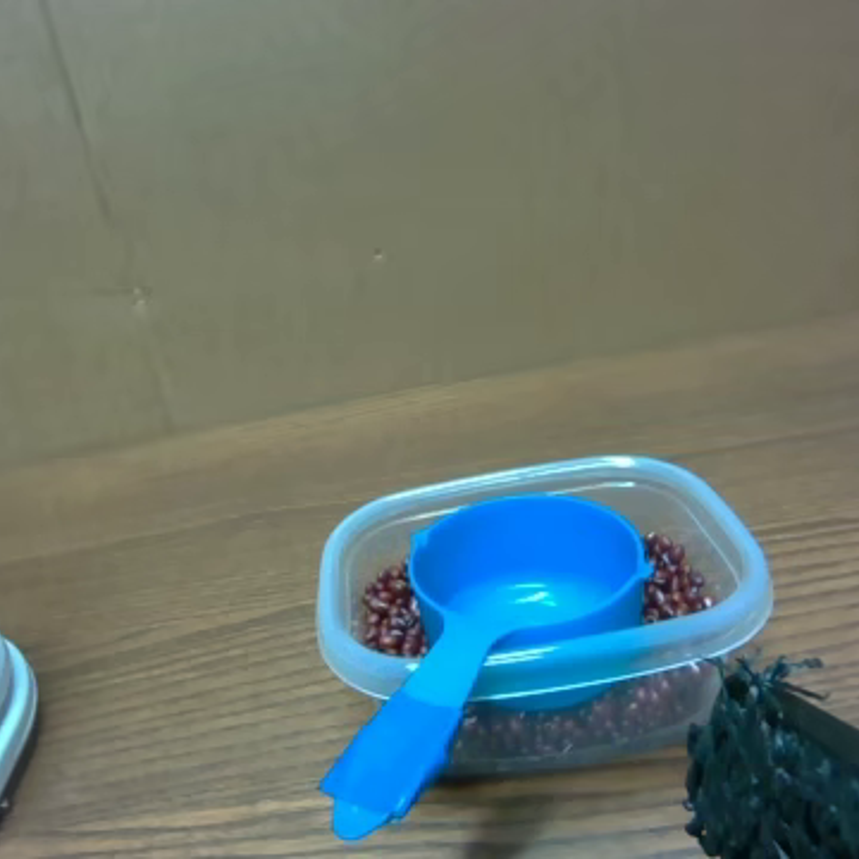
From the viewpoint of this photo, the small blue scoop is 334mm away.
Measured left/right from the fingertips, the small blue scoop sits 80mm right.
